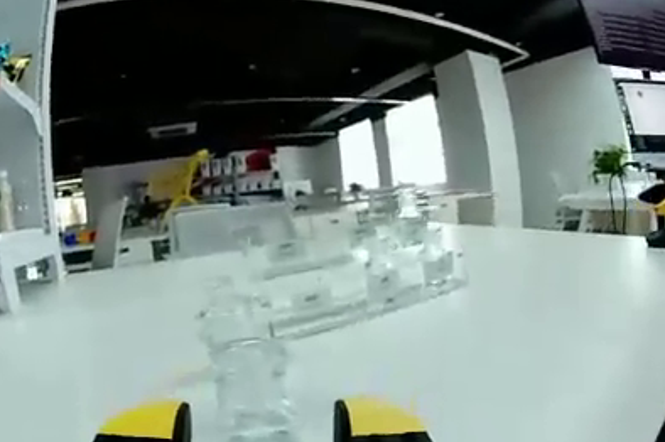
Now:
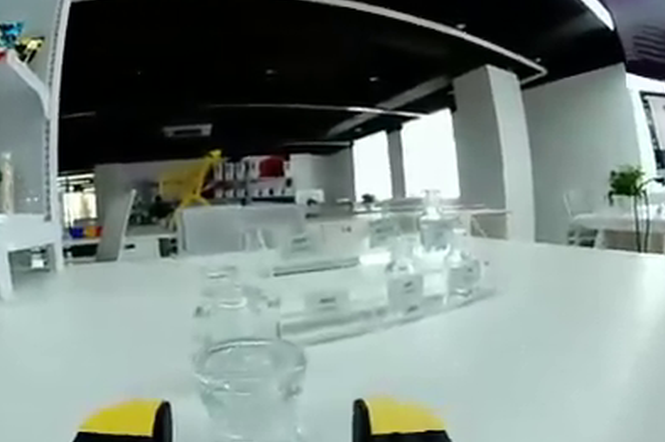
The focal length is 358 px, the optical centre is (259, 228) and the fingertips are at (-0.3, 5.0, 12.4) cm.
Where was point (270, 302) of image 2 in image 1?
[262, 304]
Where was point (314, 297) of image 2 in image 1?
[300, 296]
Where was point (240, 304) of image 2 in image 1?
[236, 312]
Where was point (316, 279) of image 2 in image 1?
[301, 279]
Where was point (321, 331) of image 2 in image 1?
[308, 325]
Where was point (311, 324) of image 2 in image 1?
[298, 320]
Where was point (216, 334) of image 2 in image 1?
[217, 337]
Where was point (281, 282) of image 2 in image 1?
[270, 285]
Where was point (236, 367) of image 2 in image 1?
[236, 359]
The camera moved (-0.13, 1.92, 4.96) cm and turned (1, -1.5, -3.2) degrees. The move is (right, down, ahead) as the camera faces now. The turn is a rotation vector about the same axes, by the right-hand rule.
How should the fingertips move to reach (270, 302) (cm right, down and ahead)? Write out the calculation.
In image 1: (262, 304)
Lens distortion: small
With the camera's turn undone = (262, 304) rotated by (-1, 1.5, 3.2) degrees = (267, 311)
Shift in y = 311 - 302 = 9 px, too small to triangulate
Depth ≈ 35.8 cm
Right of the camera ≈ 1.2 cm
Down from the camera ≈ 7.6 cm
Offset = (right, down, depth) - fingertips = (1.2, 7.6, 35.8) - (-0.3, 5.0, 12.4) = (1.5, 2.6, 23.4) cm
Would closing now pinch that exact spot? no
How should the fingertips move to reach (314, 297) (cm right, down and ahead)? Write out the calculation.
In image 1: (300, 296)
Lens distortion: small
With the camera's turn undone = (300, 296) rotated by (-1, 1.5, 3.2) degrees = (306, 305)
Shift in x = 306 - 314 = -8 px, too small to triangulate
Depth ≈ 35.8 cm
Right of the camera ≈ 5.7 cm
Down from the camera ≈ 7.1 cm
Offset = (right, down, depth) - fingertips = (5.7, 7.1, 35.8) - (-0.3, 5.0, 12.4) = (6.0, 2.1, 23.4) cm
Would closing now pinch that exact spot? no
